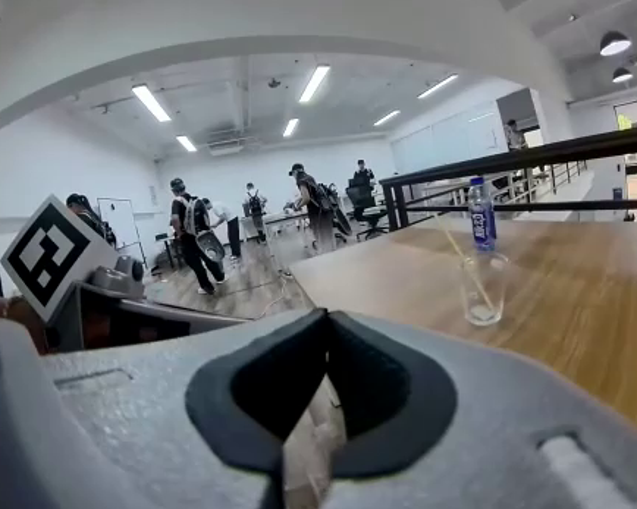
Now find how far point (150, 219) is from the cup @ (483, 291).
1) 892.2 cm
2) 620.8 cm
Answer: 2
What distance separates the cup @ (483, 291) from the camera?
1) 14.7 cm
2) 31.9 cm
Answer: 2
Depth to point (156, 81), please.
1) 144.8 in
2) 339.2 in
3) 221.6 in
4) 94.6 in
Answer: 4
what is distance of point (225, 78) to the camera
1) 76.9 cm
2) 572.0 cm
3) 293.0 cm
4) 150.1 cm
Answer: 3
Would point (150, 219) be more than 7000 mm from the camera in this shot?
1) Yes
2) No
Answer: 2
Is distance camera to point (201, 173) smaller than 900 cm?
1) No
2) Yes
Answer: 2
